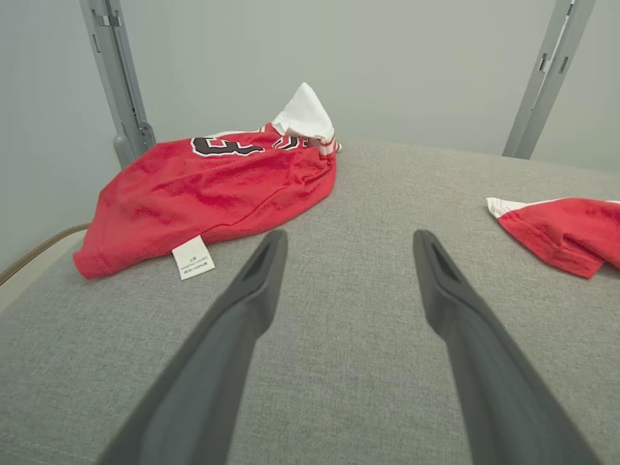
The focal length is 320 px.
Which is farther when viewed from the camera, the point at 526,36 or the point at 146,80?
the point at 146,80

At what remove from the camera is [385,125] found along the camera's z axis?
772 millimetres

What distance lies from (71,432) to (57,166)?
0.60 m

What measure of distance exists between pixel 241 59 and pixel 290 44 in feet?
0.42

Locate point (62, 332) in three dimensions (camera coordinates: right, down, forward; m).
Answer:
(-0.168, 0.068, 0.225)

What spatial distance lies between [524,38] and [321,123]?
1.840 feet

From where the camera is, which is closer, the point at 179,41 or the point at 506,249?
the point at 506,249

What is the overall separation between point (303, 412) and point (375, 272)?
115mm

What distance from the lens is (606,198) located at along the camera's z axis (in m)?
0.35

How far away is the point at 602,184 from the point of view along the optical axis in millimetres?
390

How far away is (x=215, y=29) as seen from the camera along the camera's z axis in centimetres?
72.7

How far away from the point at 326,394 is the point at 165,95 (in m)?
0.89

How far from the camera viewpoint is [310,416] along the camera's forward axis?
0.606 feet

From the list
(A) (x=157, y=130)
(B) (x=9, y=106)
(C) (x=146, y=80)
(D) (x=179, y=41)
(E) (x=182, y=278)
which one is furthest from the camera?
(A) (x=157, y=130)

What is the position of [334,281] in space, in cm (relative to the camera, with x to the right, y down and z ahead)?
(2.0, 3.8, 24.9)

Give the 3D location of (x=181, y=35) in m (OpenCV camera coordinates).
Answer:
(-0.306, -0.469, 0.750)

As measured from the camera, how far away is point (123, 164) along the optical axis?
0.79 metres

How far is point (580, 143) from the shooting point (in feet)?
2.27

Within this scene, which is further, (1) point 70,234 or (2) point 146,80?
(2) point 146,80

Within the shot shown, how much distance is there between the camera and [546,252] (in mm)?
255

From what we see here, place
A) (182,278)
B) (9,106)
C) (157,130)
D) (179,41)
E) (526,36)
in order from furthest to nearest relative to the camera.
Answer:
(157,130) > (179,41) > (526,36) > (9,106) > (182,278)

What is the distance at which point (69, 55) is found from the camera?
617mm

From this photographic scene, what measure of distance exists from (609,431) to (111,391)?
301 mm
